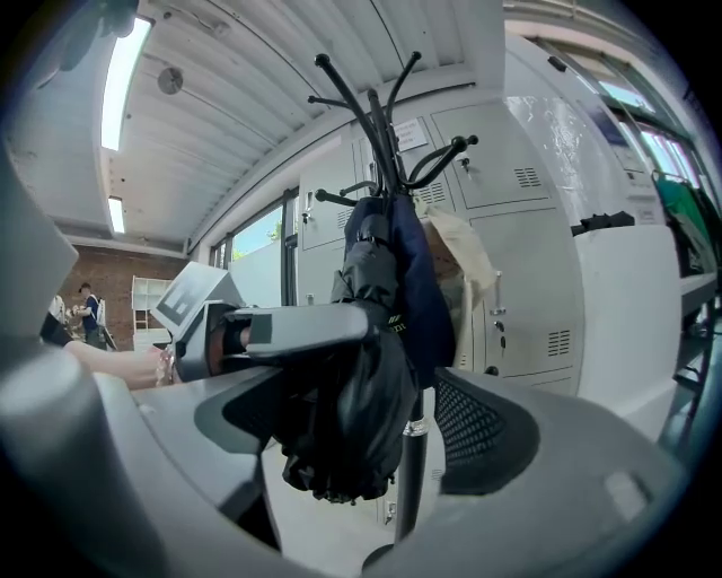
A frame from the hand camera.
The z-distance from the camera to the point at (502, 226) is 34.0 cm.
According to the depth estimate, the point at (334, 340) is 9.0 cm from the camera.
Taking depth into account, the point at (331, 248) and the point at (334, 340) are 51.5 cm apart.
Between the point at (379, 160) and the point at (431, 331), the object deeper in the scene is the point at (379, 160).
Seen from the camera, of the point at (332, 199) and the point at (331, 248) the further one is the point at (331, 248).
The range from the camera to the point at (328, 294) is 56.6 cm.
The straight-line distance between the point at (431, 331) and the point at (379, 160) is 26.5 cm.
